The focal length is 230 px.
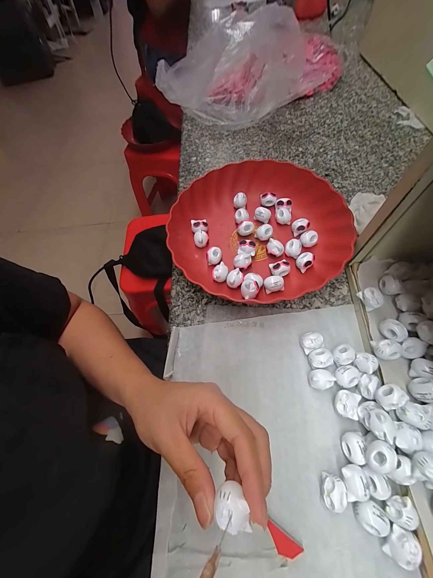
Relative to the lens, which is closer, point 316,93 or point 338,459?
point 338,459

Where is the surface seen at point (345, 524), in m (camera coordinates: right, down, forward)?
(0.117, 0.213, 0.205)

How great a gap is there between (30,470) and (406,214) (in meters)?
0.384

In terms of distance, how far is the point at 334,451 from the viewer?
0.749ft

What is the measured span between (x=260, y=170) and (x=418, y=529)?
0.453 m

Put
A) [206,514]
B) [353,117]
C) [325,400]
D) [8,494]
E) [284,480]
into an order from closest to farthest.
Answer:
[206,514]
[8,494]
[284,480]
[325,400]
[353,117]

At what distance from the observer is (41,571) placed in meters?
0.160

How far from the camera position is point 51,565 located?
0.165 meters

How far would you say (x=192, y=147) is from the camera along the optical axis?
19.79 inches

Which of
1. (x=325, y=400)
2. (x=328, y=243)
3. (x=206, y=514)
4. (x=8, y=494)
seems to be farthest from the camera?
(x=328, y=243)

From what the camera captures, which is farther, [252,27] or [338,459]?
[252,27]

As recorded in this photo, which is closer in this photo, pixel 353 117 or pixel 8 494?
pixel 8 494

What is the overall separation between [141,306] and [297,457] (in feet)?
1.967

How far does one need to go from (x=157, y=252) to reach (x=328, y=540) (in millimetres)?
594

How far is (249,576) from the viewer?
0.640 feet

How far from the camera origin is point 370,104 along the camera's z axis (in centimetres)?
53.9

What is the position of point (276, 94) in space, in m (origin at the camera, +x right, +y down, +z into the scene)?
(0.129, -0.420, 0.490)

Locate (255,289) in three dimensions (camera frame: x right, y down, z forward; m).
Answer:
(0.049, 0.001, 0.288)

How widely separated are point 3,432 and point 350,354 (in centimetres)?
31.2

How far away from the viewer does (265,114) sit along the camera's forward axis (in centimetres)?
51.8

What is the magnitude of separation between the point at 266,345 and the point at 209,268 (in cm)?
13.8

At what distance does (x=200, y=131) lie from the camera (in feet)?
1.739

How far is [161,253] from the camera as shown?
623mm
